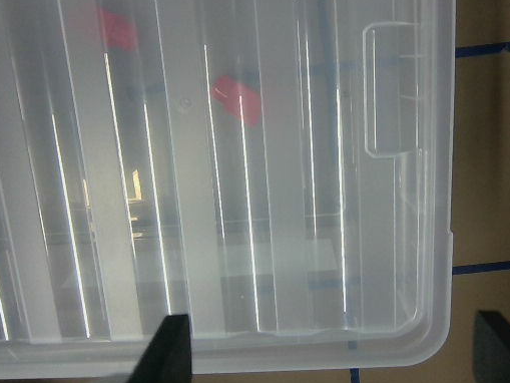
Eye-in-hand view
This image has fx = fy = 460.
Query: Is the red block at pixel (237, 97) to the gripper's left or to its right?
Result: left
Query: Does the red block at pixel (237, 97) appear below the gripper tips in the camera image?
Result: no
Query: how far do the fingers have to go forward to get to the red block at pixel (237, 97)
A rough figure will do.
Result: approx. 9in
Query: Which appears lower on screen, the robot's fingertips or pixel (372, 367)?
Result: pixel (372, 367)
